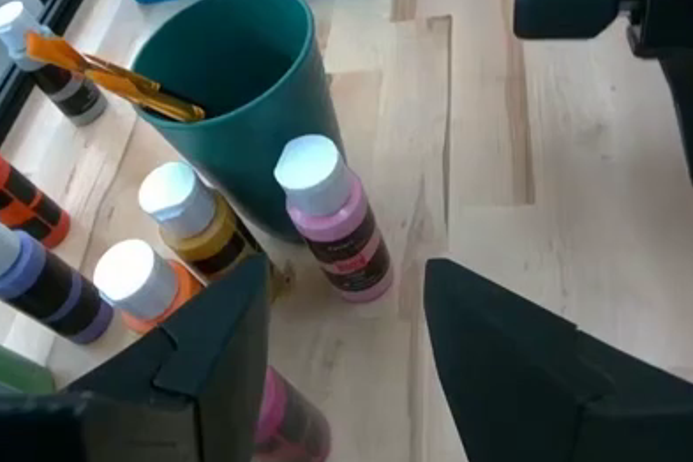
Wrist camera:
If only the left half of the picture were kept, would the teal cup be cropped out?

no

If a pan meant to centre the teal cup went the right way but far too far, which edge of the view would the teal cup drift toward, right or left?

right

